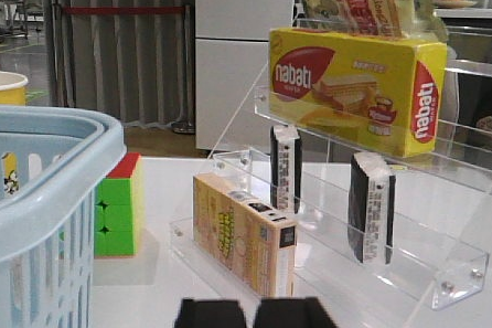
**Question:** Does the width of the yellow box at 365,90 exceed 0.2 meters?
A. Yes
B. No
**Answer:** B.

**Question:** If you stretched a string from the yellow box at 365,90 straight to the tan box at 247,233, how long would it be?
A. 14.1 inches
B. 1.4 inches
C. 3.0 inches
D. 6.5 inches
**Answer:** D.

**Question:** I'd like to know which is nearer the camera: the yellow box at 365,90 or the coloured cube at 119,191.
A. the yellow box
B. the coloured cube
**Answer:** A.

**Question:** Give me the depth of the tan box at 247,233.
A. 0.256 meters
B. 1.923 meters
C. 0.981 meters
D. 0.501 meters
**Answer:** D.

